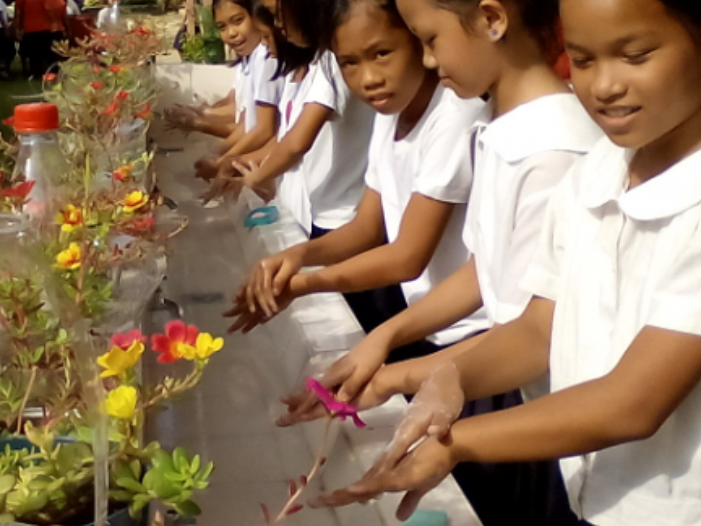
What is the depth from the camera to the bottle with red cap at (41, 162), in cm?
195.2
